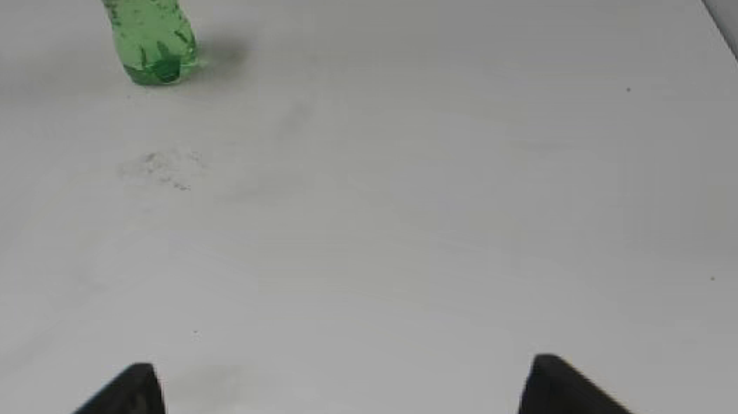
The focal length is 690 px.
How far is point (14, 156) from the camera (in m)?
0.499
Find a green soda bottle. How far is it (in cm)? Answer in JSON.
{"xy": [156, 45], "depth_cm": 51.5}
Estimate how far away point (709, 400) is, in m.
0.362
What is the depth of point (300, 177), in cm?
47.2
